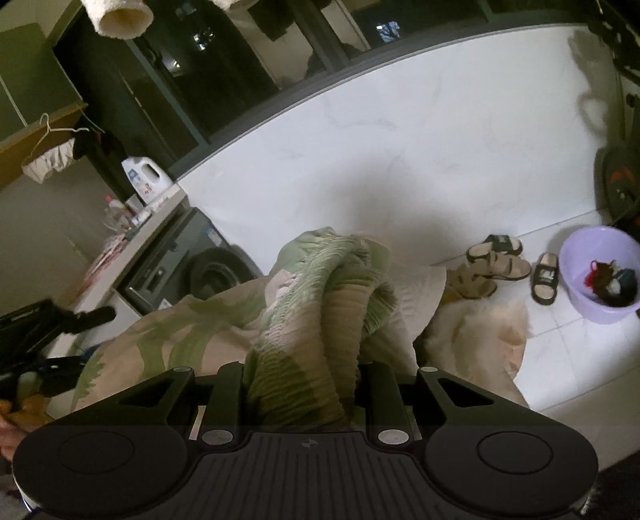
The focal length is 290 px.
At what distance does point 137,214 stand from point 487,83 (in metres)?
1.841

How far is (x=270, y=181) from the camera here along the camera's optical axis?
1321 millimetres

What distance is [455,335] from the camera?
343 mm

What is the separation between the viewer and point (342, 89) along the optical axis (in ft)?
3.258

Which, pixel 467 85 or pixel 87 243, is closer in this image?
pixel 467 85

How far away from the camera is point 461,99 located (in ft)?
2.963

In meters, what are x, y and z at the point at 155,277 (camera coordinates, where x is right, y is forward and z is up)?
(-0.615, 1.118, 0.011)

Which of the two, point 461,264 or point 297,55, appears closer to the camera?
point 297,55

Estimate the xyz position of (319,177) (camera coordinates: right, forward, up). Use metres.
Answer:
(0.055, 1.262, 0.448)

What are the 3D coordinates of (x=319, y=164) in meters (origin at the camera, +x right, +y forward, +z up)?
(0.052, 1.224, 0.492)

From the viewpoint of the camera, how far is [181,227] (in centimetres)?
133.8

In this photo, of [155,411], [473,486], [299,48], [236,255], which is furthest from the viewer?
[236,255]

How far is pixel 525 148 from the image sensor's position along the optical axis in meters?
0.955

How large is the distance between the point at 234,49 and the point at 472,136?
110.4 centimetres

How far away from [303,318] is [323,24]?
4.435 ft

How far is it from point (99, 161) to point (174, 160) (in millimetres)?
585

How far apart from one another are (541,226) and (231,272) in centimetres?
159.4

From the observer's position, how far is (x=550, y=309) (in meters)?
0.942

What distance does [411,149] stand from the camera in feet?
3.611

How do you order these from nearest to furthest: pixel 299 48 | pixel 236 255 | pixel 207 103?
pixel 299 48 → pixel 207 103 → pixel 236 255

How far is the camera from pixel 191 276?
125.7cm

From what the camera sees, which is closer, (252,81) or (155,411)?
(155,411)

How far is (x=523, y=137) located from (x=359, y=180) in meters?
0.781
